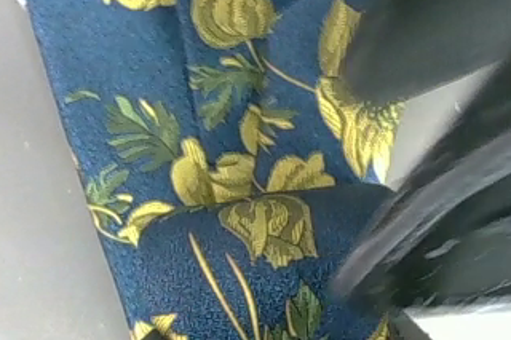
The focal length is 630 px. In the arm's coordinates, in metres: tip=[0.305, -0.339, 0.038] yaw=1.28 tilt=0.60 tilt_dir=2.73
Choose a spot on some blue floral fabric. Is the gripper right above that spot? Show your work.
Blue floral fabric: at (232, 160)
Where the gripper would land: (288, 309)
Offset right in the image ~ -0.012 m
Offset up in the image ~ 0.034 m
Image right, in the arm's axes = (cos(yaw), sin(yaw)) = (cos(1.28), sin(1.28)) = (0.287, 0.958)
Image up, in the arm's axes = (-sin(yaw), cos(yaw)) = (-0.958, 0.287)
Move = offset right * image right + offset up * image up = -0.012 * (0.287, 0.958) + 0.034 * (-0.958, 0.287) = (-0.036, -0.002) m
New position = tip + move = (0.305, -0.339) + (-0.036, -0.002) = (0.269, -0.341) m
Distance to move = sqrt((-0.036)**2 + (-0.002)**2) = 0.036 m
Lined up (within 0.02 m)? 0.036 >= 0.02, so no
